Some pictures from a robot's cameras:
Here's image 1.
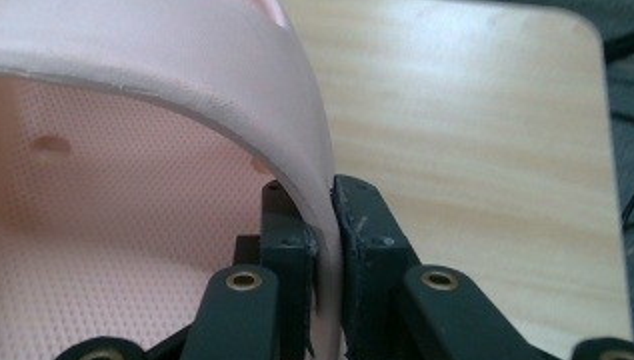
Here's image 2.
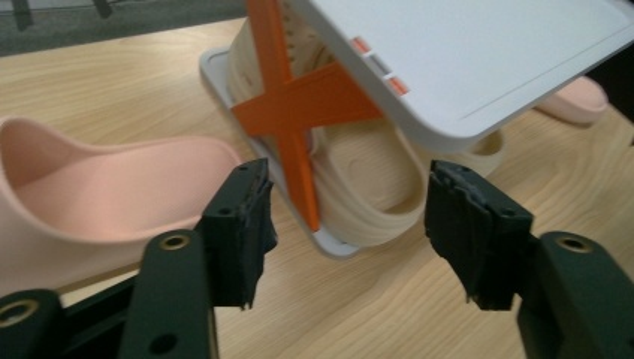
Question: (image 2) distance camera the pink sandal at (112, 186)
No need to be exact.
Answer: 25 centimetres

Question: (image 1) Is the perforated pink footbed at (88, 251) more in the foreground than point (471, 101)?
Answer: yes

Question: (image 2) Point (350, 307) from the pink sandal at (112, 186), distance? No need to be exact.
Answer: 21 centimetres

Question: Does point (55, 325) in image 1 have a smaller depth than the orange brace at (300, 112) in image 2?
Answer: yes

